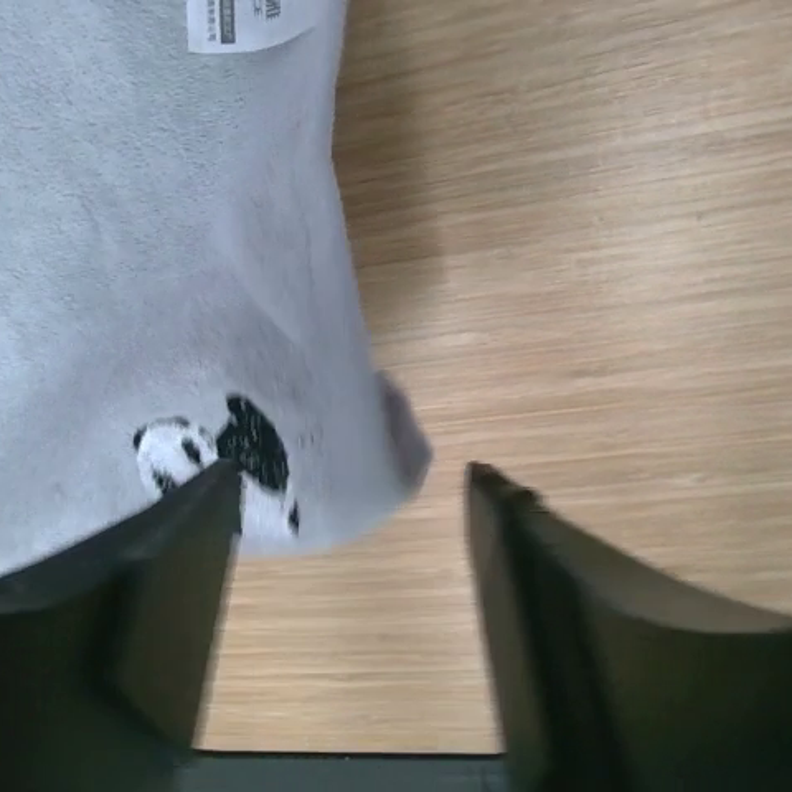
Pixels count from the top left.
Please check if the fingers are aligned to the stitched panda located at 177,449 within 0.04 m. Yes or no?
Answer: No.
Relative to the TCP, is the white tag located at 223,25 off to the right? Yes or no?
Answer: No.
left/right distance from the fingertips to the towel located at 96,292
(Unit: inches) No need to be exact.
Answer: 3 to the left
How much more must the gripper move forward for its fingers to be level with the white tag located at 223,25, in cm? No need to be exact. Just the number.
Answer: 11
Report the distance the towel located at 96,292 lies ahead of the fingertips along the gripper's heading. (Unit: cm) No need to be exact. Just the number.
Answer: 8
